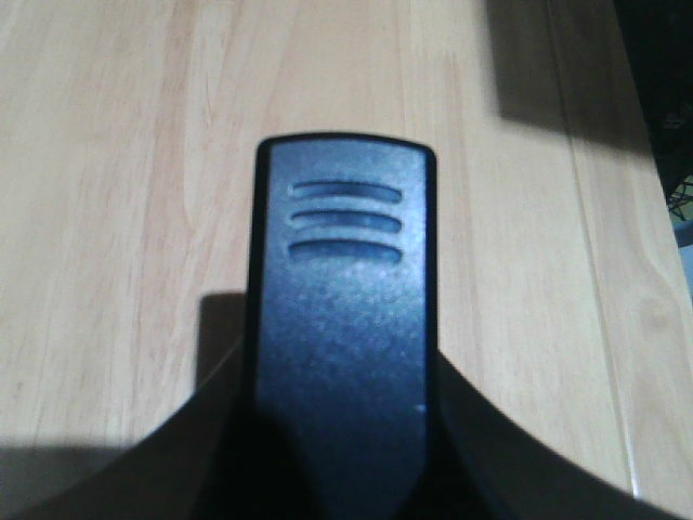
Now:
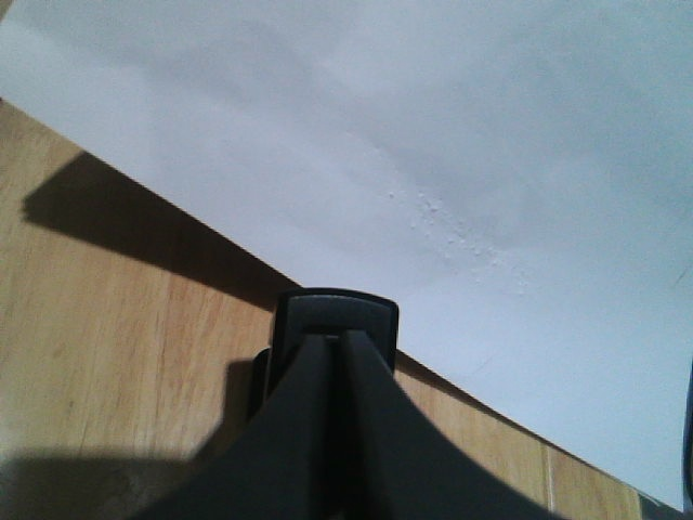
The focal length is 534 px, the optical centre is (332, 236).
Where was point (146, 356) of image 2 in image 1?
[117, 322]
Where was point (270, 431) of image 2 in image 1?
on the gripper
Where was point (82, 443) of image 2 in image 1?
[36, 436]
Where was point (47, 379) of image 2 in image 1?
out of view
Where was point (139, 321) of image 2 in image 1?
[106, 278]
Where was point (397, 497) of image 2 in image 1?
on the gripper
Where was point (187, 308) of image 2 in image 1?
[168, 260]
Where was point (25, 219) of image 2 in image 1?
out of view
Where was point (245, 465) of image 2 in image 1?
on the gripper
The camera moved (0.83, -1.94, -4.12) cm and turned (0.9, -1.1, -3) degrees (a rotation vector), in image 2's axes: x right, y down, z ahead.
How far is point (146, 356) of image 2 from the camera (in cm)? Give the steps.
In image 1: (117, 322)
Lens distortion: small
Without the rotation = (117, 322) rotated by (-0.9, 1.1, 3) degrees = (124, 319)
Shift in y = 319 - 356 = -37 px
Pixels from centre = 319 - 236 = 83 px
Depth = (focal length * move down - pixels from centre * move ahead) / shift = (534 * (-1.94) - 83 * (-4.12)) / (-37) = (-1035.96 - (-341.96)) / (-37) = -694 / (-37) = 18.8 cm
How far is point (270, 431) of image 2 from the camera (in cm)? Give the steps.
In image 1: it moves with the camera, so can't triangulate
Estimated depth ≈ 7.8 cm
